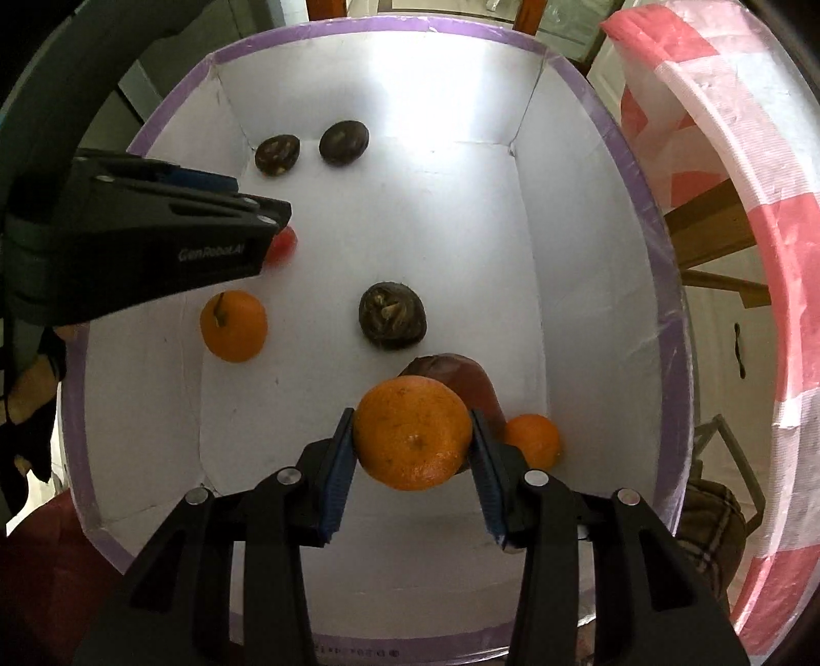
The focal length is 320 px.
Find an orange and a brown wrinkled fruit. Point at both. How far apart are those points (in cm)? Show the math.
Orange: pixel (411, 424), depth ≈ 9.5 cm
Brown wrinkled fruit: pixel (391, 311), depth ≈ 17.8 cm
Difference in the image plane ≈ 4.4 cm
Depth difference = 17.8 - 9.5 = 8.3 cm
Total distance = √(difference in the image plane² + depth difference²) = √(4.4² + 8.3²) = 9.4 cm
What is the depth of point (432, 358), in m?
0.162
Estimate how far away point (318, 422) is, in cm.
18.7
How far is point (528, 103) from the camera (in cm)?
18.1
